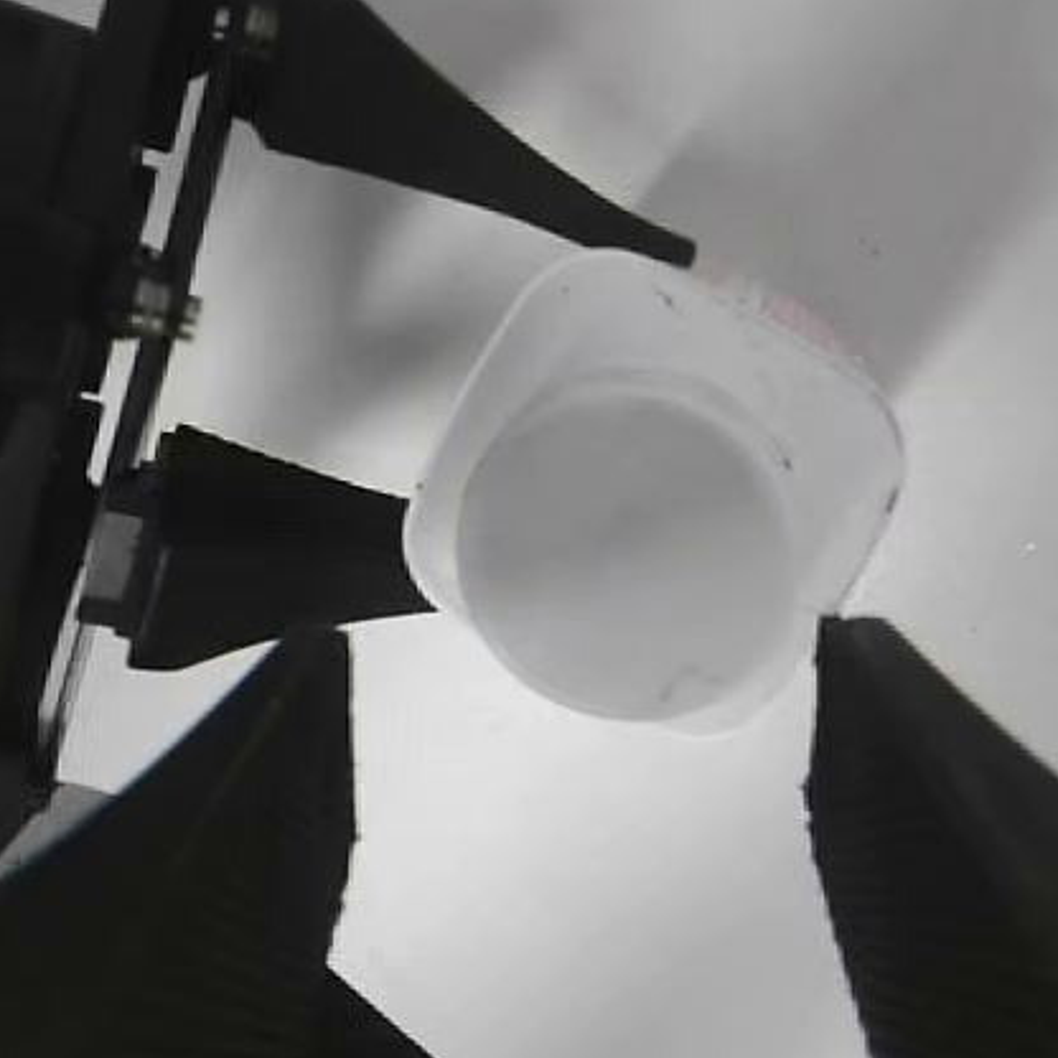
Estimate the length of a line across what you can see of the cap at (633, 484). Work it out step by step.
True size ≈ 5.8 cm
Edges: (462, 396), (848, 595)
Size in the image = √((848 − 462)² + (595 − 396)²) = 434 px
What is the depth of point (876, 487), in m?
0.162
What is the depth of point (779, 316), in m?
0.172
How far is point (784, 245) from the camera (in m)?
0.255
